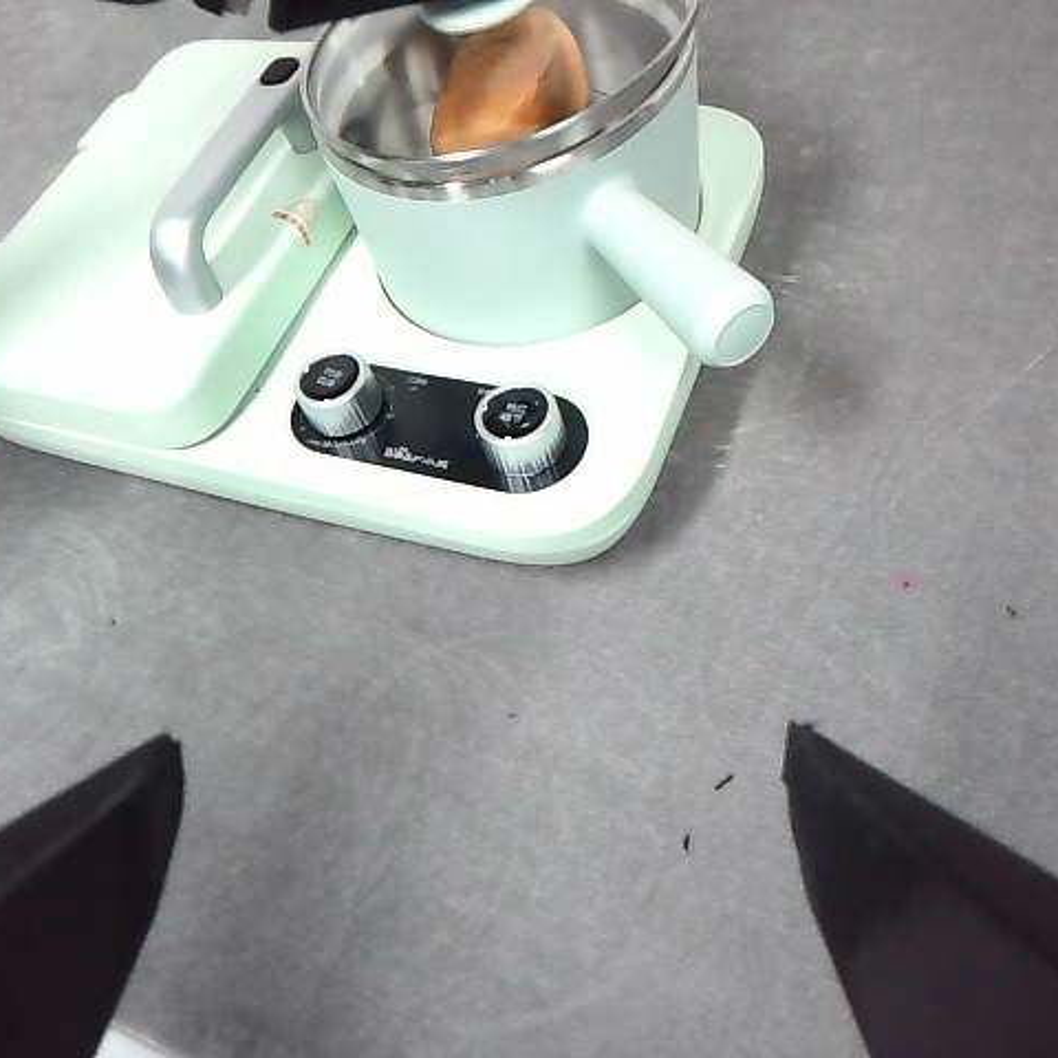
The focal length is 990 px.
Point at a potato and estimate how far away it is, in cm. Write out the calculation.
Pixel: (510, 78)
Endpoints: (433, 114), (577, 43)
Size in the image = sqrt((577 - 433)^2 + (114 - 43)^2) = 161 px
True size ≈ 6.3 cm
Depth = focal length * true size / size in the image = 990 * 6.3 / 161 = 38.7 cm
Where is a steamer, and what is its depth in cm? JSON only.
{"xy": [521, 210], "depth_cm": 36.5}
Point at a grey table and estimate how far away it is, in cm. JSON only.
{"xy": [422, 728], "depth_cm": 40.0}
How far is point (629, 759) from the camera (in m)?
0.375
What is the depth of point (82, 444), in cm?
46.3
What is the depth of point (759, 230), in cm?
50.9
